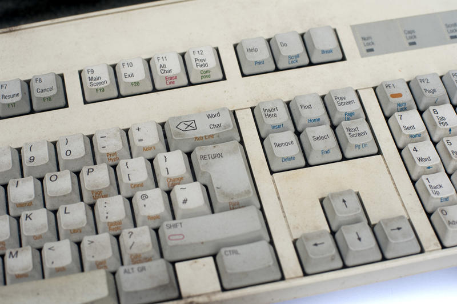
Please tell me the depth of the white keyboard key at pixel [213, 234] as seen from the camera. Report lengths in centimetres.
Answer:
33.3
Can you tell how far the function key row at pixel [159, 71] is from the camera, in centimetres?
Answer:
37.0
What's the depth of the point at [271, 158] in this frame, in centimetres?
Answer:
35.4
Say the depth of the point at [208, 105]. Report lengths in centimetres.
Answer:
37.0
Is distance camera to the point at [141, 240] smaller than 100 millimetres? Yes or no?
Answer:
No.
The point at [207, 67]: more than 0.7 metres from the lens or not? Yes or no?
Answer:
No.
